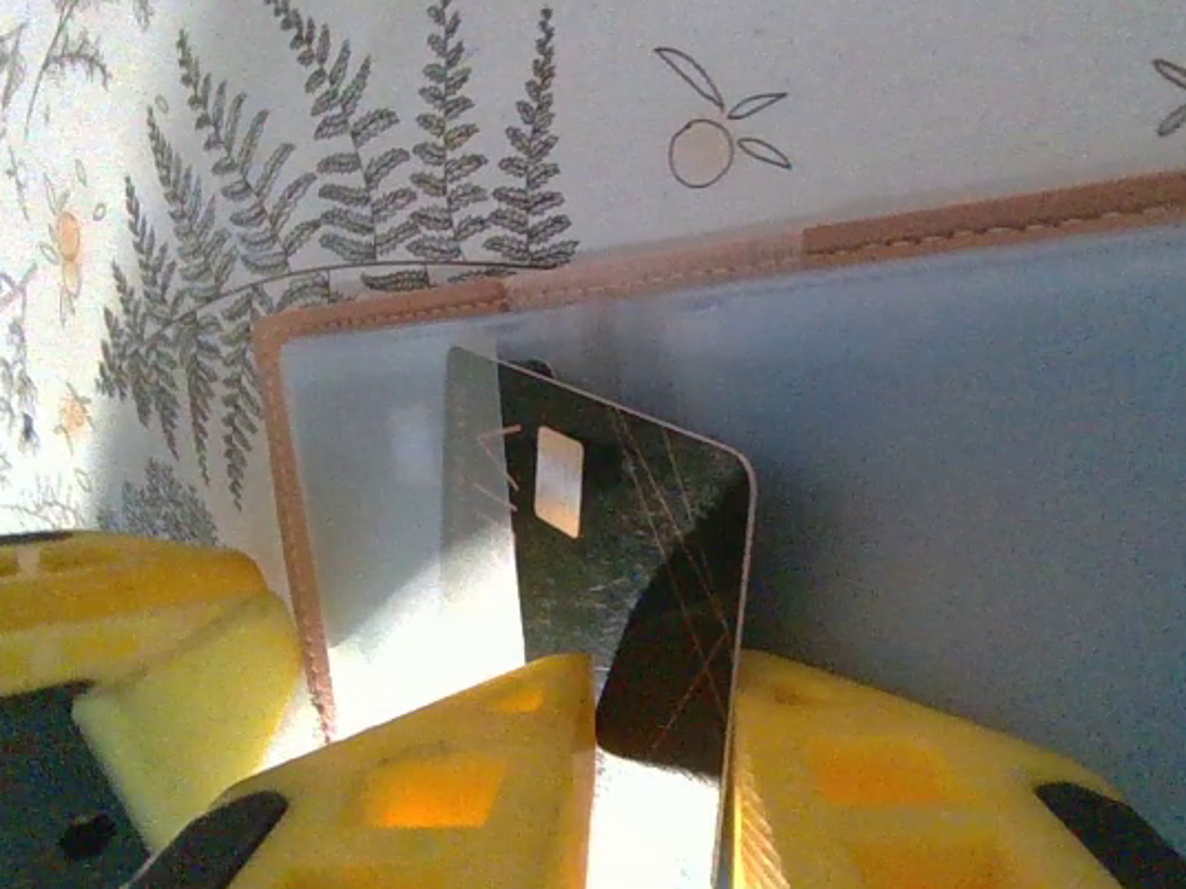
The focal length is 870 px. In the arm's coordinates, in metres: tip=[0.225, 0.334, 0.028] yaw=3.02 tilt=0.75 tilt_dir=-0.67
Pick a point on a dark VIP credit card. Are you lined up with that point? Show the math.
Dark VIP credit card: pixel (596, 525)
Spot straight below the gripper: (656, 697)
Error right in the picture: about -0.008 m
Error up in the picture: about 0.018 m
Picture right, in the arm's axes = (cos(yaw), sin(yaw)) = (cos(3.02), sin(3.02)) = (-0.993, 0.121)
Picture up, in the arm's axes = (-sin(yaw), cos(yaw)) = (-0.121, -0.993)
Move = error right * picture right + error up * picture up = -0.008 * (-0.993, 0.121) + 0.018 * (-0.121, -0.993) = (0.006, -0.019) m
Goal = tip + move = (0.225, 0.334) + (0.006, -0.019) = (0.231, 0.315) m
Length of the move = sqrt(0.006^2 + (-0.019)^2) = 0.01992 m
Lined up (within 0.02 m)? 0.01992 < 0.02, so yes
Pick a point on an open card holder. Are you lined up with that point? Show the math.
Open card holder: pixel (1036, 213)
Spot straight below the gripper: (656, 697)
Error right in the picture: about 0.034 m
Error up in the picture: about 0.051 m
Picture right, in the arm's axes = (cos(yaw), sin(yaw)) = (cos(3.02), sin(3.02)) = (-0.993, 0.121)
Picture up, in the arm's axes = (-sin(yaw), cos(yaw)) = (-0.121, -0.993)
Move = error right * picture right + error up * picture up = 0.034 * (-0.993, 0.121) + 0.051 * (-0.121, -0.993) = (-0.040, -0.047) m
Goal = tip + move = (0.225, 0.334) + (-0.040, -0.047) = (0.185, 0.287) m
Length of the move = sqrt((-0.040)^2 + (-0.047)^2) = 0.062 m
Lined up (within 0.02 m)? 0.062 >= 0.02, so no
